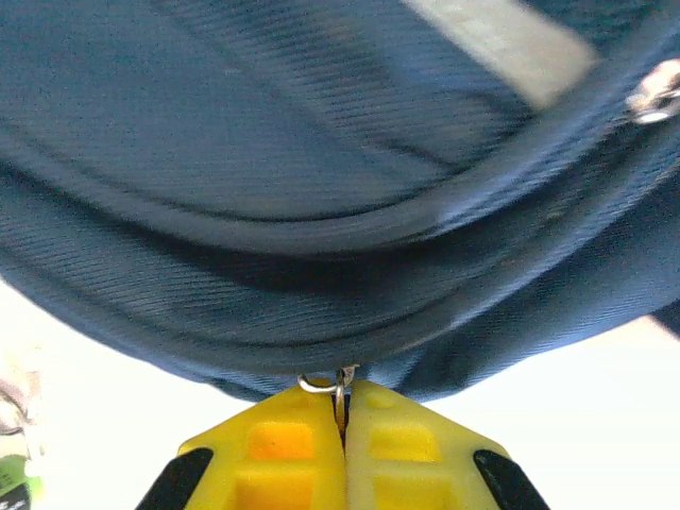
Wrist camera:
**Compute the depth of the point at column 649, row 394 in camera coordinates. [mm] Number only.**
172

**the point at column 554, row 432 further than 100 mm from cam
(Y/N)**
Y

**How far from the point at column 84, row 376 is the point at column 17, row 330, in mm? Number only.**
62

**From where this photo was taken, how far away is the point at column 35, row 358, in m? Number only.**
0.274

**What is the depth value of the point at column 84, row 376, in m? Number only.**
0.264

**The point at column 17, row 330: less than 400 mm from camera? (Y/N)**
Y

